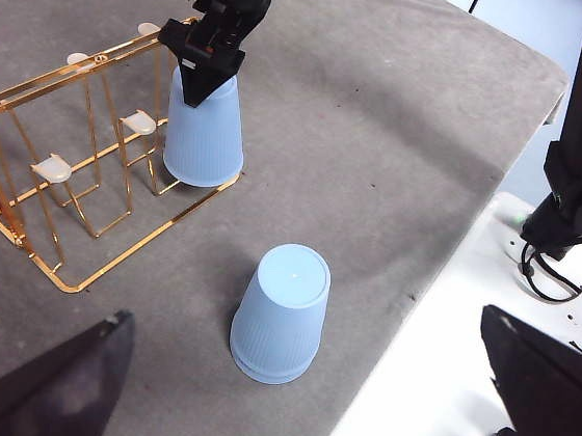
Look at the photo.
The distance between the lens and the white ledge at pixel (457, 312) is 513mm.
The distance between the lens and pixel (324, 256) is 530mm.
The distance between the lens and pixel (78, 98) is 614mm.
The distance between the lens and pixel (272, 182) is 583mm.
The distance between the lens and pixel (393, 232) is 567mm.
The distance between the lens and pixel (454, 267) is 548mm.
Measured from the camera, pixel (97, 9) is 730mm away.
